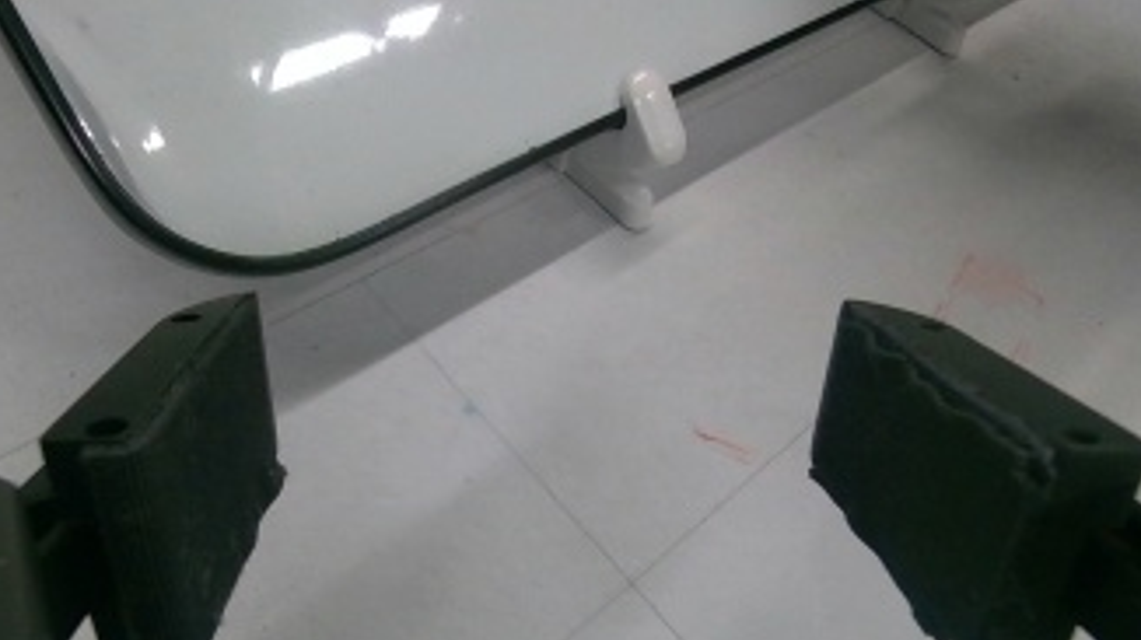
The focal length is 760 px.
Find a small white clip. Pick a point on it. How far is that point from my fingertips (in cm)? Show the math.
Where the fingertips would meet: at (534, 383), depth: about 10.8 cm
Small white clip: at (607, 162), depth: about 19.4 cm
Ahead = object depth - fingertip depth = 19.4 - 10.8 = 8.6 cm
Right of the fingertips: about 2.3 cm
Down from the fingertips: about -6.1 cm
Straight-line distance = sqrt(ahead^2 + right^2 + down^2) = sqrt(8.6^2 + 2.3^2 + (-6.1)^2) = 10.8 cm
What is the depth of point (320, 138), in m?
0.14
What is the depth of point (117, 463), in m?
0.07
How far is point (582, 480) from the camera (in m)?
0.16
